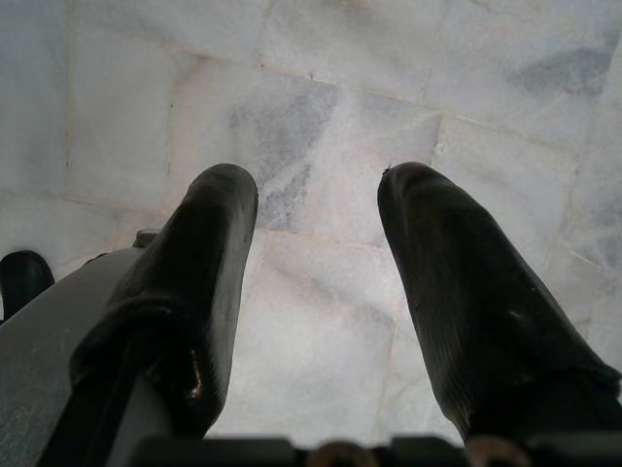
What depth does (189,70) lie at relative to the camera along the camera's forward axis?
0.607 meters

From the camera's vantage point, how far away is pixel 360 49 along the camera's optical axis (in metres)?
0.638

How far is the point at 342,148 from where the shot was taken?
0.647 m

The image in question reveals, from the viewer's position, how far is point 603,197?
0.721 m

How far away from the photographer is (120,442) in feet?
0.198

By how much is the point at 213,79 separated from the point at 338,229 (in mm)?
312

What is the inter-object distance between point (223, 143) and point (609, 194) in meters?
0.709

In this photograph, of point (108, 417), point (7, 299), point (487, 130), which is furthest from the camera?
point (487, 130)

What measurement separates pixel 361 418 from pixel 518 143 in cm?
56.5

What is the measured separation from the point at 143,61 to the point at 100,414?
25.28 inches

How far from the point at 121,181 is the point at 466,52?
0.608m

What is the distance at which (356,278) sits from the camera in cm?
66.9

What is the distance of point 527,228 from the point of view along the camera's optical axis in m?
0.709

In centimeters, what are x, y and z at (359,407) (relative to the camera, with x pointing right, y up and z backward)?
(8.9, -32.5, -69.2)

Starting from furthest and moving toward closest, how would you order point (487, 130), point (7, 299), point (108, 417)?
point (487, 130) → point (7, 299) → point (108, 417)

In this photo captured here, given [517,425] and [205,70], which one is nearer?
[517,425]

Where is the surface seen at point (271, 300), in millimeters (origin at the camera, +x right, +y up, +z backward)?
(-63, -126, -656)

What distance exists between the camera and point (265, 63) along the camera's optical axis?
0.621 m

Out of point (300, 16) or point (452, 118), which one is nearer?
point (300, 16)

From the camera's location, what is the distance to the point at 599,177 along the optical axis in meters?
0.716

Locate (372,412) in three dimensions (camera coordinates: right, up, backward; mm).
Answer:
(114, -336, -696)

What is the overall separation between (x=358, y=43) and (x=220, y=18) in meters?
0.222

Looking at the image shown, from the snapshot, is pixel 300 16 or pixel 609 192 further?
pixel 609 192
